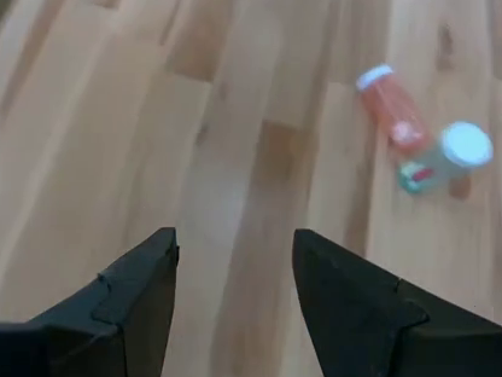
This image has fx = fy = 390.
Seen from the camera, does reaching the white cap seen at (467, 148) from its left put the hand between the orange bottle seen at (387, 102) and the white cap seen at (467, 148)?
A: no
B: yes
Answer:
B: yes
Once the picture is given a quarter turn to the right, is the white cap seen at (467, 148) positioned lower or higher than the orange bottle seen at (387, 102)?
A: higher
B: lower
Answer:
B: lower
